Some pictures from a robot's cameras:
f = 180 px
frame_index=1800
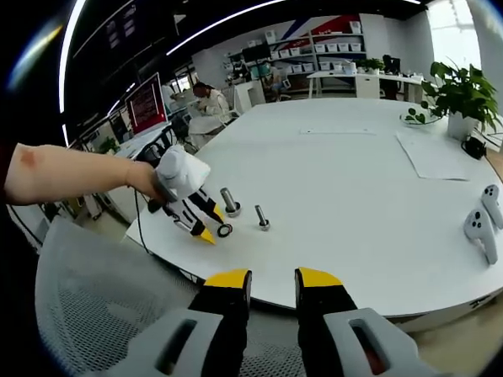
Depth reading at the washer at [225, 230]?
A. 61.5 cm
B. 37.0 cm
B
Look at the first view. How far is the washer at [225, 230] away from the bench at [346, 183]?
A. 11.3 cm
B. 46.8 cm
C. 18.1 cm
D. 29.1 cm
D
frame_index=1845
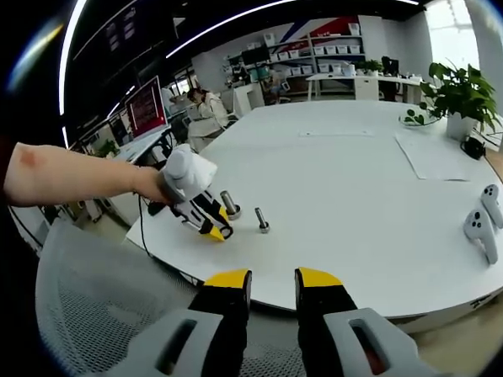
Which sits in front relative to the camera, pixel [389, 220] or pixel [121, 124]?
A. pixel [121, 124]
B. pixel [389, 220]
B
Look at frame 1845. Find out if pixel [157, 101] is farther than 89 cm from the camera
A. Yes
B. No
B
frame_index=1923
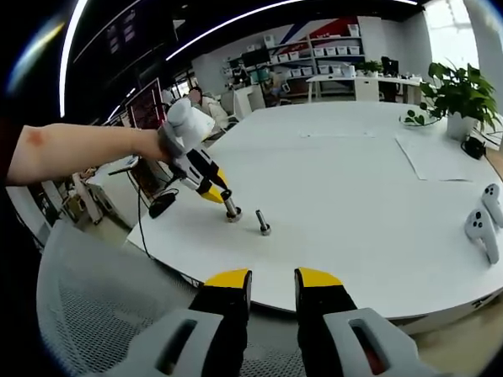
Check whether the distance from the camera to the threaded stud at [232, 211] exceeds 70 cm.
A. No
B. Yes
A
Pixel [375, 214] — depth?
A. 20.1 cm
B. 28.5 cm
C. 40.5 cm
B
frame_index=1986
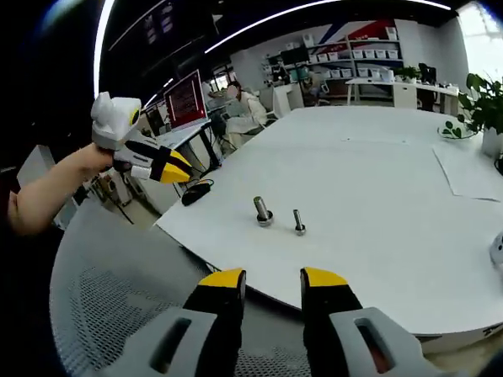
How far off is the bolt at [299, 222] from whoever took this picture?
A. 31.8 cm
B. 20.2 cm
A
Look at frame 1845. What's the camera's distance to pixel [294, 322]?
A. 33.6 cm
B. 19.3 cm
B
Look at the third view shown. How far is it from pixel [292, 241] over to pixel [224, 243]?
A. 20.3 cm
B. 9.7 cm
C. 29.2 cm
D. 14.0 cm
D
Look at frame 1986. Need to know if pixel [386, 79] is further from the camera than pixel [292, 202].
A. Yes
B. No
A
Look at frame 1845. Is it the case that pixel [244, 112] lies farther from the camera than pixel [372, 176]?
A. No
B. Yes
B
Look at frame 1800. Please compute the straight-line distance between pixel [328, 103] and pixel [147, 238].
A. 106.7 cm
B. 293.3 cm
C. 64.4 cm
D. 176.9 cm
A
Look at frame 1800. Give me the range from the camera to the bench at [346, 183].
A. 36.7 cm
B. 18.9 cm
A
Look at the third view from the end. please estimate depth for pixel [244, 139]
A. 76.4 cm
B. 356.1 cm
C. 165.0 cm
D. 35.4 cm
A
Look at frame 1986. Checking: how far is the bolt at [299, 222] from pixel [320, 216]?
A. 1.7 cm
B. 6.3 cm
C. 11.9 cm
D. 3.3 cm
B
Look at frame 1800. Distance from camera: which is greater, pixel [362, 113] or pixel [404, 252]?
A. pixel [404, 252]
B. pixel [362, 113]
B
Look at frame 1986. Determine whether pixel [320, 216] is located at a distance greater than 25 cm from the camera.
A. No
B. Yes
B
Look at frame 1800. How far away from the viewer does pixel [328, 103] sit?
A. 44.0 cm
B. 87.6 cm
B
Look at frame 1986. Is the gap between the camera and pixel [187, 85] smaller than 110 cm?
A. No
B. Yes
B
